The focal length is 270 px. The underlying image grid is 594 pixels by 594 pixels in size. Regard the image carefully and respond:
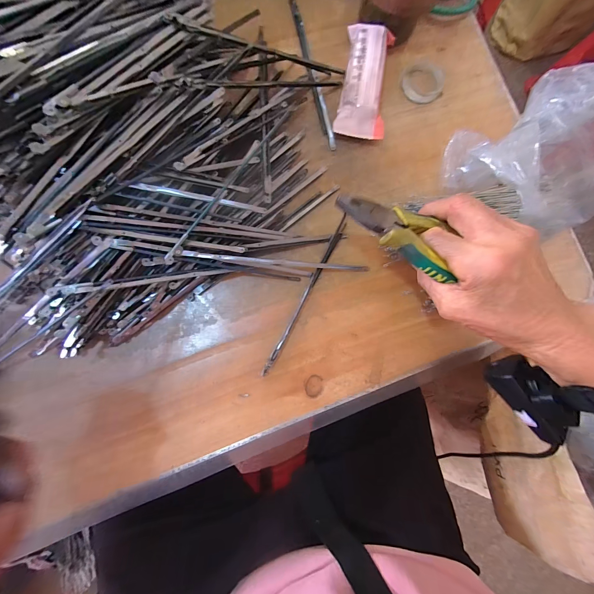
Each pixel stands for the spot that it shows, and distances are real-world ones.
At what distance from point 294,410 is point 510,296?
197 millimetres

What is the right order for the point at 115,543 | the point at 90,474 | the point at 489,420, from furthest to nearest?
the point at 489,420 → the point at 115,543 → the point at 90,474

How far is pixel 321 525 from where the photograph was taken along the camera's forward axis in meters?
0.302

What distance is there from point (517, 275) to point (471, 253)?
31mm

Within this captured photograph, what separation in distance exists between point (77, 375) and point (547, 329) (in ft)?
1.213

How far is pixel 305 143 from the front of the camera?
0.951 ft

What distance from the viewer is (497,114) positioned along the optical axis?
1.054 ft

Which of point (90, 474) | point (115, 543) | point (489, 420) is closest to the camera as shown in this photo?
point (90, 474)

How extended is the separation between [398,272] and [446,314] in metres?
0.080

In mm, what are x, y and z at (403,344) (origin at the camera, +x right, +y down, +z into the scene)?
(107, 48, 274)

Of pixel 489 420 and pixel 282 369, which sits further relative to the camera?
pixel 489 420

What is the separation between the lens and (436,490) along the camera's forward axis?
33.3 cm

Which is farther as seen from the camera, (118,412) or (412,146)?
(412,146)

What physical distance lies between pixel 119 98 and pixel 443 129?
323mm

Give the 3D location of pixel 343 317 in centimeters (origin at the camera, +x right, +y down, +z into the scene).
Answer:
(4.7, 2.1, 27.2)

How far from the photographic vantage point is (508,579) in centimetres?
80.8

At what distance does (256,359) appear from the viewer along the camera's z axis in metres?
0.260

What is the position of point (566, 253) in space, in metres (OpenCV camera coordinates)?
(0.305, -0.049, 0.306)

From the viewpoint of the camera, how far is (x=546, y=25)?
102.8 centimetres

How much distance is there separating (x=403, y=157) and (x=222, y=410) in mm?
325

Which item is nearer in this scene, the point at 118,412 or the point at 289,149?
the point at 118,412

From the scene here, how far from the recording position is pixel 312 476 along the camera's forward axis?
1.094 feet

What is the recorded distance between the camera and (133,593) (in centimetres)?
26.8
